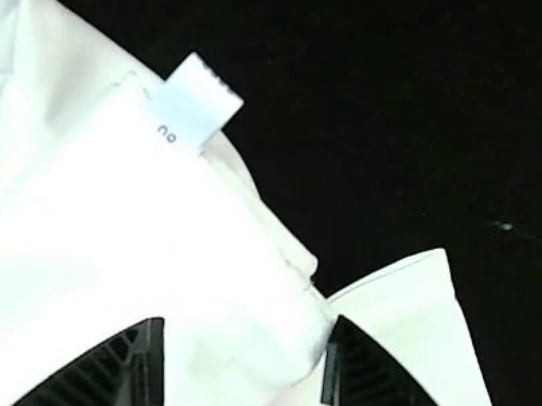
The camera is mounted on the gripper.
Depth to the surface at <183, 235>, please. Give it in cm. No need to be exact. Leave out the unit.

16

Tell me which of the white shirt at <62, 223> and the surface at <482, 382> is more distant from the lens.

surface at <482, 382>

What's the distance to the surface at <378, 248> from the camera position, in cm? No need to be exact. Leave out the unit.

21

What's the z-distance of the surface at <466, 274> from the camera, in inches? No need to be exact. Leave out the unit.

9

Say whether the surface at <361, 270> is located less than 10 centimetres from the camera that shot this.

No

